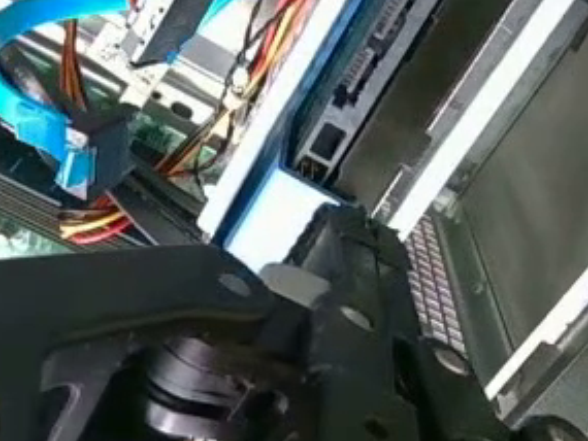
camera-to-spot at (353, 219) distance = 15.6 centimeters
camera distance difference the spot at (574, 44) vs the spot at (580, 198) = 6.0 centimeters
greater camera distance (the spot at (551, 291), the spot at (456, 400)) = the spot at (551, 291)
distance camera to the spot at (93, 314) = 9.2 centimeters
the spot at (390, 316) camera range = 13.2 centimeters
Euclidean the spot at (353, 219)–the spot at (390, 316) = 3.0 centimeters
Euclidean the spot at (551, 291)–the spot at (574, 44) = 11.3 centimeters
